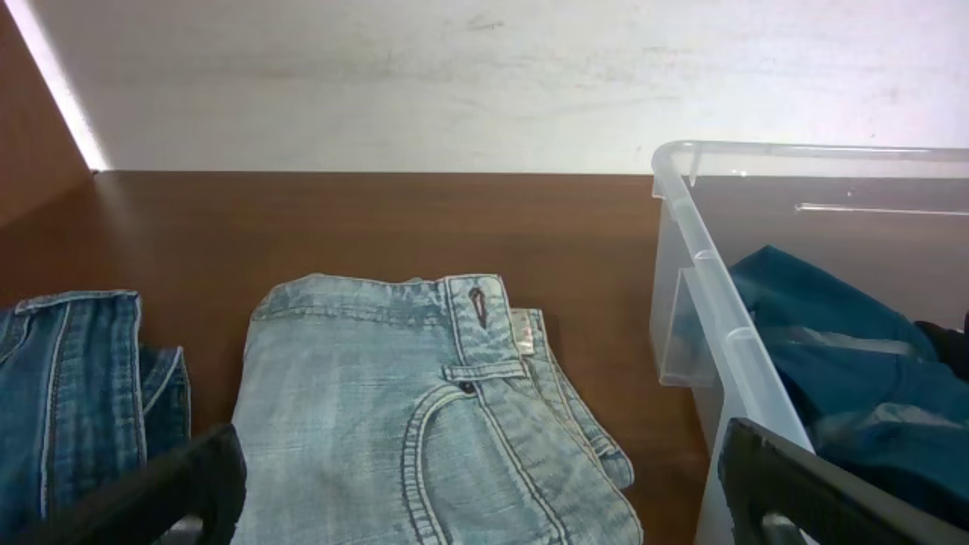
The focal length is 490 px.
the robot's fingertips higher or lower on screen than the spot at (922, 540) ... higher
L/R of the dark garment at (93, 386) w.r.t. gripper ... left
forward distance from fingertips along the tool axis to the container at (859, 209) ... 234 mm
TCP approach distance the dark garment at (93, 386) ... 138 mm
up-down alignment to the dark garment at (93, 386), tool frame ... down by 98 mm
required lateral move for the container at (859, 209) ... right
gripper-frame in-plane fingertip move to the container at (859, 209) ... right by 244 mm, then down by 30 mm
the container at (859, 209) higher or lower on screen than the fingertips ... higher
